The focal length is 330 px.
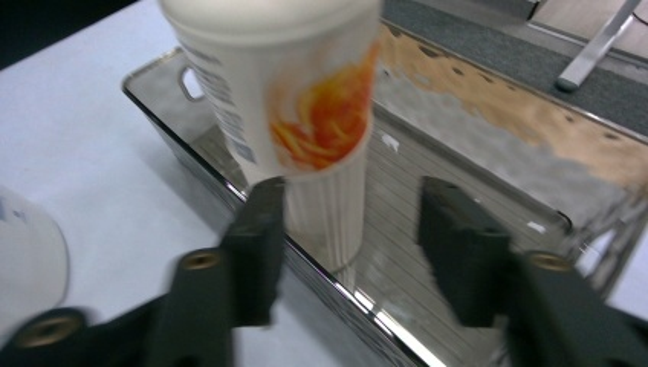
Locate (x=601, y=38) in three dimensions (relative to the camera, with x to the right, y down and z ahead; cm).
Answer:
(101.8, -52.7, 120.9)

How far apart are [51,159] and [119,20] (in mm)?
198

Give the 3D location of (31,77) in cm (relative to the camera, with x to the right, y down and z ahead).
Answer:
(-29.8, -10.8, 33.7)

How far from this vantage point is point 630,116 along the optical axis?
104.7cm

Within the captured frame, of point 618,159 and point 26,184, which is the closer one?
point 618,159

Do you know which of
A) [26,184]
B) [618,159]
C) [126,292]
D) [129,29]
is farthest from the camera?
[129,29]

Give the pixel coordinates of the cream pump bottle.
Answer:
[306, 115]

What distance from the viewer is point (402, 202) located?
9.18 inches

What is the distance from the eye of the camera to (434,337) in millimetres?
187

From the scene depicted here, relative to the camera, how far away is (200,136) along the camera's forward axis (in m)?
0.27

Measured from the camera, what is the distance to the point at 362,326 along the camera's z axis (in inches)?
5.79

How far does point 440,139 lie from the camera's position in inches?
10.07

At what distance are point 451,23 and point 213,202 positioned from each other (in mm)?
1441

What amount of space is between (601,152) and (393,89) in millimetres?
137

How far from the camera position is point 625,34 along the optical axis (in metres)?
1.25

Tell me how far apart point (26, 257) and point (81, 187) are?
82 millimetres

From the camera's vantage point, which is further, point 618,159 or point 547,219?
point 547,219

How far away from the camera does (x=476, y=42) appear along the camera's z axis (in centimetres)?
129.3
